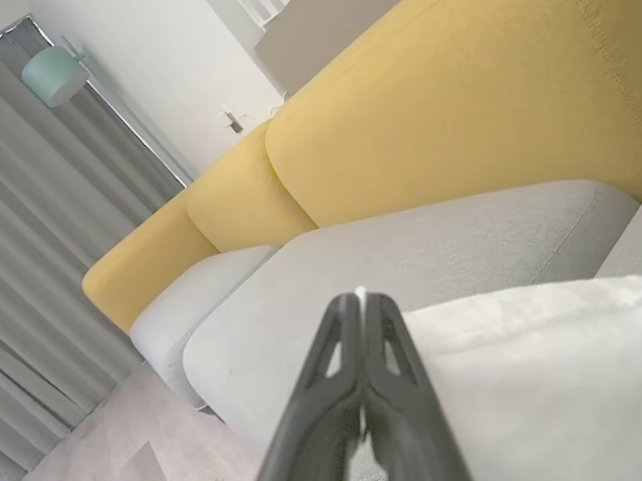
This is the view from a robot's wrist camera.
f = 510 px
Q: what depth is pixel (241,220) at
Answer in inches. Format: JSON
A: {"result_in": 80.7}
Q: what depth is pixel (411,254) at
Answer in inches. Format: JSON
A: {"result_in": 31.6}
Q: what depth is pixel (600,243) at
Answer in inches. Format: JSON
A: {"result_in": 23.7}
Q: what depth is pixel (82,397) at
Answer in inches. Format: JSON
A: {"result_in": 124.3}
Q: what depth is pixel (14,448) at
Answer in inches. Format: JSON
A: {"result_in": 117.3}
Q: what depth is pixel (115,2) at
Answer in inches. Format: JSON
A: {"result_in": 88.6}
